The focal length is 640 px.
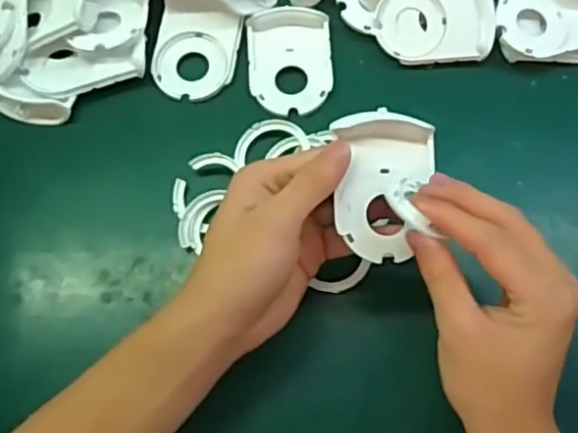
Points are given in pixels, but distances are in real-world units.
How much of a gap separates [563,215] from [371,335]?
5.95 inches

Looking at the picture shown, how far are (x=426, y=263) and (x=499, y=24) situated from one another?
21.9 cm

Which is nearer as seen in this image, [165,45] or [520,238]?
[520,238]

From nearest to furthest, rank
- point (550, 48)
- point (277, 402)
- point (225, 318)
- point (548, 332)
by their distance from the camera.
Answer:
point (548, 332), point (225, 318), point (277, 402), point (550, 48)

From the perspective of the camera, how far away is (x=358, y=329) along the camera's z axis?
0.396 m

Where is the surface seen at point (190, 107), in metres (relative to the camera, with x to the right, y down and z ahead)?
(-0.066, -0.077, 0.462)

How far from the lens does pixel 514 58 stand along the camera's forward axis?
0.446 metres

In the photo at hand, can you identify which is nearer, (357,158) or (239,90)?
(357,158)

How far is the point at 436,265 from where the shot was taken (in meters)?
0.313

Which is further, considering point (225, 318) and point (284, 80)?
point (284, 80)

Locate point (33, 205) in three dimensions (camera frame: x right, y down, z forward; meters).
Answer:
(-0.162, -0.008, 0.446)

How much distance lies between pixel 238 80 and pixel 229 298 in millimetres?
195

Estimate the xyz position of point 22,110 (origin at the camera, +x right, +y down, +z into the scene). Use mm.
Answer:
(-177, -73, 462)

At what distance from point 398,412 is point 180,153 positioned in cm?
22.0

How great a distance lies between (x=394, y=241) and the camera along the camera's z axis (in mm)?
346

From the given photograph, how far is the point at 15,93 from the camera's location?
18.40 inches

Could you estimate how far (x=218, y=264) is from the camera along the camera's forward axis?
1.069 feet

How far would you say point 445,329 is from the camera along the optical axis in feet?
1.025

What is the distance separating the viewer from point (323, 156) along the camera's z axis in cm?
33.9

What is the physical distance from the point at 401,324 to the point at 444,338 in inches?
3.01

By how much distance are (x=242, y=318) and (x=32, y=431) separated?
0.111 meters

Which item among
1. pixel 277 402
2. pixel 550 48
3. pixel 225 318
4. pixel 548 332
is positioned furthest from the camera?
pixel 550 48

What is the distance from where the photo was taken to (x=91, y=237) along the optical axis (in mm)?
433
